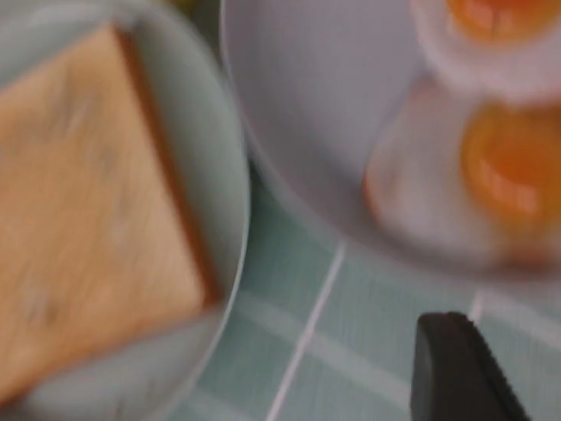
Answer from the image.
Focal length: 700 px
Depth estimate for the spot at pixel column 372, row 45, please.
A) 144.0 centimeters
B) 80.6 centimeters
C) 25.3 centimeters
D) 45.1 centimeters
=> C)
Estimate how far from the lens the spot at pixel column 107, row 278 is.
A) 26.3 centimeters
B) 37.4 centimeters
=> A)
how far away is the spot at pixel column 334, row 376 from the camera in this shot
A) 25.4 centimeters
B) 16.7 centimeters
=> A)
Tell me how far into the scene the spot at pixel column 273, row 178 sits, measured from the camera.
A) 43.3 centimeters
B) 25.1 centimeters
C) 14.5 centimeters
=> B)
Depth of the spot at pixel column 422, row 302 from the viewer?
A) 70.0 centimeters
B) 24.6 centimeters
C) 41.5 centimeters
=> B)
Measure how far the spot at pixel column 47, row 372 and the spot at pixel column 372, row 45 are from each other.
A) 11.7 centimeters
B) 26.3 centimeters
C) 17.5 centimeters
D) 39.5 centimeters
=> C)
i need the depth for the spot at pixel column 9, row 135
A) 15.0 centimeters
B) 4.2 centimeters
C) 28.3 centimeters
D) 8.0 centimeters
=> C)
